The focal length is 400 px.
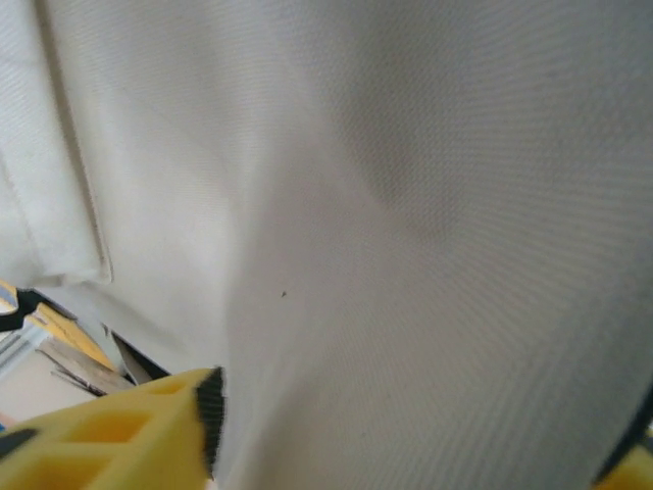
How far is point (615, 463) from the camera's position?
0.188ft

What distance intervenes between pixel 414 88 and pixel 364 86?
11 mm

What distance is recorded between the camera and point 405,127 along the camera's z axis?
9.1cm

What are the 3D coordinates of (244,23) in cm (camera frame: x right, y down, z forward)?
(-1.9, -5.1, 9.2)

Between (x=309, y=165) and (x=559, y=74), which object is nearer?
(x=559, y=74)

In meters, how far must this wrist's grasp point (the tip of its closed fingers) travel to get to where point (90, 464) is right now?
0.050

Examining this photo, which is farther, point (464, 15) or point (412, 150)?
point (412, 150)

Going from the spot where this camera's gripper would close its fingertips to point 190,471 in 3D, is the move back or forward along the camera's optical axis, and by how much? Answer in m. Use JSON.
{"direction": "back", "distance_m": 0.021}

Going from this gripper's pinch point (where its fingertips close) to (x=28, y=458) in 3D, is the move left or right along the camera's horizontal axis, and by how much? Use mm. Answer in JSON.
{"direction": "left", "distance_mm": 44}

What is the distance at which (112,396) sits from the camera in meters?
0.075

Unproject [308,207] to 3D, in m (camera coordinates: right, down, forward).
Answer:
(-0.005, -0.011, 0.119)

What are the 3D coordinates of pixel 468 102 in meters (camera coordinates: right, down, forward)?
(0.030, -0.029, 0.082)

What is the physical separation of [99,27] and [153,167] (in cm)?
4.4

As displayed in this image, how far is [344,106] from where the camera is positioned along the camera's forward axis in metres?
0.093

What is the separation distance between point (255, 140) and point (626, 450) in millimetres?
103

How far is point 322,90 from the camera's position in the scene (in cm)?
9.4

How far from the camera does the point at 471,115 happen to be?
3.25 inches

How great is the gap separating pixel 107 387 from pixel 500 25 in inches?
19.80

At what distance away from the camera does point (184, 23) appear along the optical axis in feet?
0.323

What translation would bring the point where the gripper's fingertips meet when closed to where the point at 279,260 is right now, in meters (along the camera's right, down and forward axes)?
(-0.017, -0.028, 0.042)

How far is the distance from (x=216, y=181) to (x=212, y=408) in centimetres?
7.1

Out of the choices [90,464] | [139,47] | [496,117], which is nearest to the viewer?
[90,464]

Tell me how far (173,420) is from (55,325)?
18.28 inches

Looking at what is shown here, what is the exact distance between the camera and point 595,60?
66 millimetres

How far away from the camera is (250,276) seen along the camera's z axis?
14.7 centimetres

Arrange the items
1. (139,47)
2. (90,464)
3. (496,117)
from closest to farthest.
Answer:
(90,464)
(496,117)
(139,47)

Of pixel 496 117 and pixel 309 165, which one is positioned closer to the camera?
pixel 496 117
